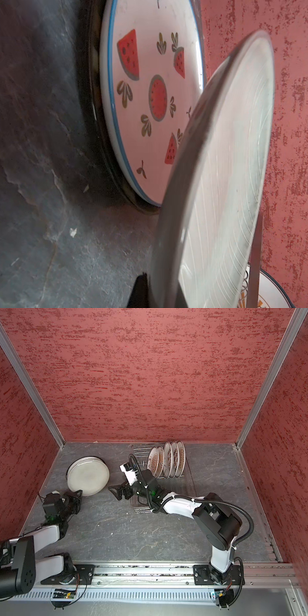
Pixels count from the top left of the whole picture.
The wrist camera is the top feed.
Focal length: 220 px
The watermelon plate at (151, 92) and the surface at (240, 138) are 87 millimetres apart.
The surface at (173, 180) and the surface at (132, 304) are 42 millimetres apart.
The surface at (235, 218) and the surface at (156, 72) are 143 millimetres apart.
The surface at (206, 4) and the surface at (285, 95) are 221 millimetres apart.
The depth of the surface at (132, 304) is 75 millimetres.
